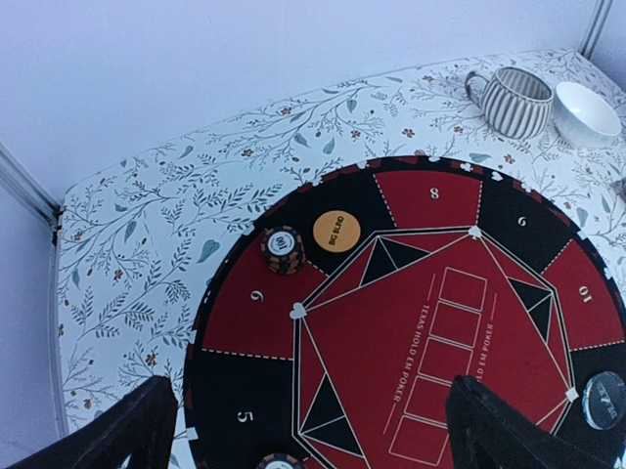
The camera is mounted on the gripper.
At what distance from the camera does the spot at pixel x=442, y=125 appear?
41.8cm
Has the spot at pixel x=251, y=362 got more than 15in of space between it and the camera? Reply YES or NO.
NO
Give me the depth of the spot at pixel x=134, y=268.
34.5cm
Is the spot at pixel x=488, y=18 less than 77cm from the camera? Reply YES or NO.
YES
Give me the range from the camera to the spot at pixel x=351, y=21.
39.7cm
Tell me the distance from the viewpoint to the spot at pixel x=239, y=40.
36.9cm
